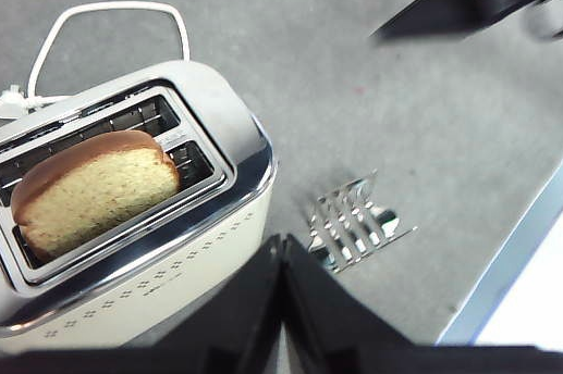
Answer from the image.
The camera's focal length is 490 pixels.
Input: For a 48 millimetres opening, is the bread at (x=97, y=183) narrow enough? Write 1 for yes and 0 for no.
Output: 0
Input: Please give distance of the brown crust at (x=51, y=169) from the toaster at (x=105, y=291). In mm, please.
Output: approximately 89 millimetres
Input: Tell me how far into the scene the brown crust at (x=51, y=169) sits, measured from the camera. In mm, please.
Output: approximately 330 millimetres
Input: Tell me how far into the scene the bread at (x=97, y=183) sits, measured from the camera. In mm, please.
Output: approximately 345 millimetres
